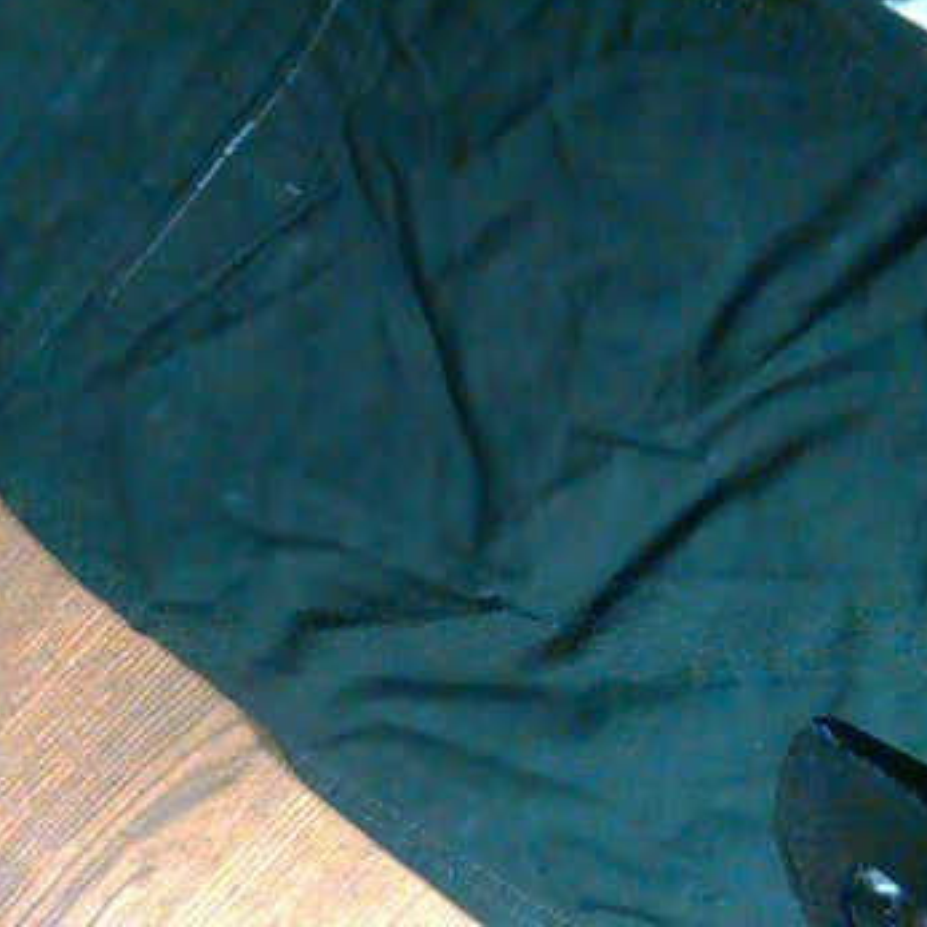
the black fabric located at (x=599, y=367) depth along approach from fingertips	21 centimetres
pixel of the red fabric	Not visible
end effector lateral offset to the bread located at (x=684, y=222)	Not in the image
